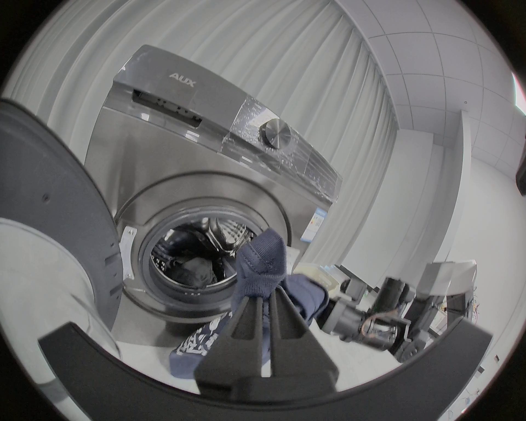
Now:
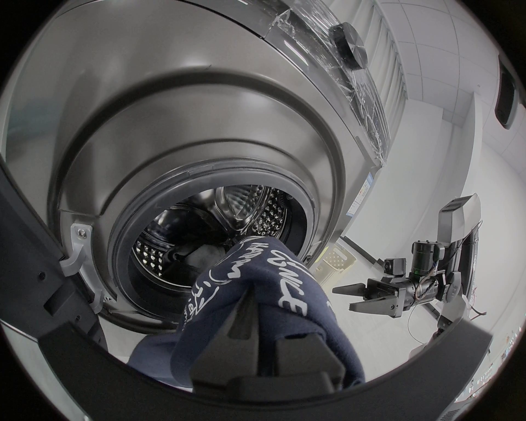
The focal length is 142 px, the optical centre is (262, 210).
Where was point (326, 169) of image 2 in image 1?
[269, 209]
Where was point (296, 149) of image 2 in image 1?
[244, 200]
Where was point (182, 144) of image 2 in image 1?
[187, 199]
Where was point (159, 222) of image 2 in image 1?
[165, 239]
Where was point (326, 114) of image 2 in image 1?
[260, 180]
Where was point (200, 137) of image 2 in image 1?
[194, 197]
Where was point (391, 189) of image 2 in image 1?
[384, 218]
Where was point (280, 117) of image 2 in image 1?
[232, 185]
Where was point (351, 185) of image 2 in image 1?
[294, 218]
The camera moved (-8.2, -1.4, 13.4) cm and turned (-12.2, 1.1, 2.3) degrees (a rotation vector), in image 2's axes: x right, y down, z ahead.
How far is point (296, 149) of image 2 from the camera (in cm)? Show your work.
Same point in image 1: (244, 200)
Lens distortion: small
With the camera's turn undone = (244, 200) rotated by (12.2, -1.1, -2.3) degrees = (239, 169)
Disparity in x = 239 - 296 = -57 px
Pixels from centre = 239 - 262 = -23 px
Depth = (focal length * move right - pixels from centre * move ahead) / disparity = (142 * (-8.2) - (-23) * 13.4) / (-57) = (-1164.4 - (-308.2)) / (-57) = -856.2 / (-57) = 15.0 cm
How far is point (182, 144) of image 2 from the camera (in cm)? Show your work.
Same point in image 1: (187, 199)
Lens distortion: too large to triangulate
Depth by eye ~ 9.2 cm
